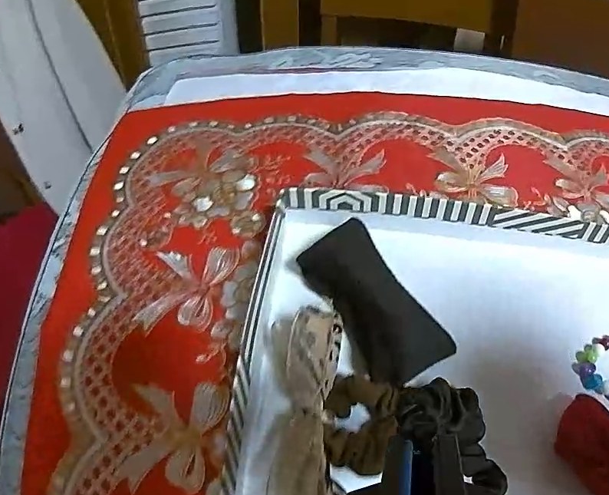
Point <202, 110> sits 18.0 inches from the camera.
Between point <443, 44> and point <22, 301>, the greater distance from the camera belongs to point <443, 44>.
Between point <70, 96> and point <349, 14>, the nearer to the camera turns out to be point <70, 96>.
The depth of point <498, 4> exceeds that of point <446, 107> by 13.3 inches.
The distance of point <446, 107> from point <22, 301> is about 29.1 inches.
